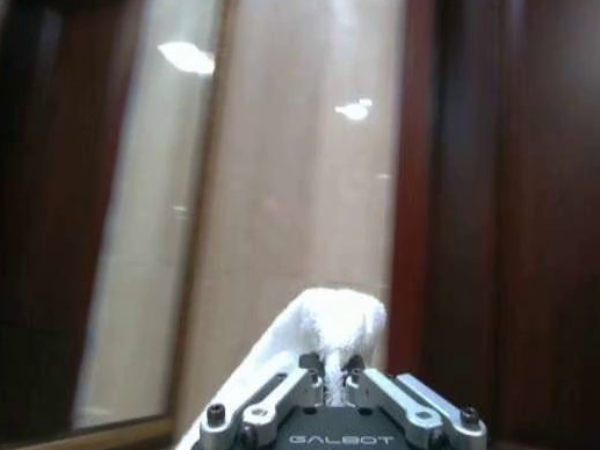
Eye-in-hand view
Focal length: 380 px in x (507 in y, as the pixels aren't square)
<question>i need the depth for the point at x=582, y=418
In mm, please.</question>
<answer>621 mm, roughly.</answer>
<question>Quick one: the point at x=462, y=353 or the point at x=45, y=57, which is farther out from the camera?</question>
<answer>The point at x=45, y=57.</answer>
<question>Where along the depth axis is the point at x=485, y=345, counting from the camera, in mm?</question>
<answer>703 mm.</answer>
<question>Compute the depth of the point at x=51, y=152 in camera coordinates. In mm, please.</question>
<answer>Around 1247 mm.</answer>
